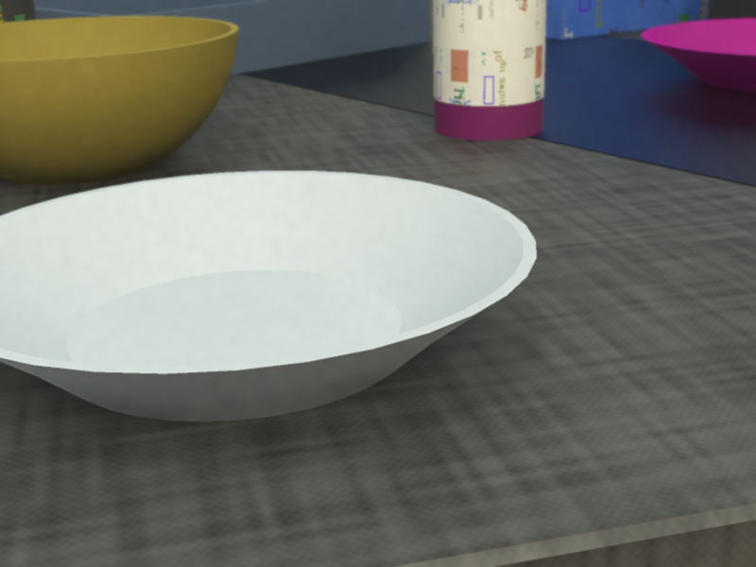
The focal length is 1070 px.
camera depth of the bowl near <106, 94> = 14.7 inches
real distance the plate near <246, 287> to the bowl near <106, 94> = 4.9 inches
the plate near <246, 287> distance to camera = 11.4 inches
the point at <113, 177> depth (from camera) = 16.5 inches
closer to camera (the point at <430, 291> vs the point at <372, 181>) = The point at <430, 291>
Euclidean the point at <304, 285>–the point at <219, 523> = 4.3 inches
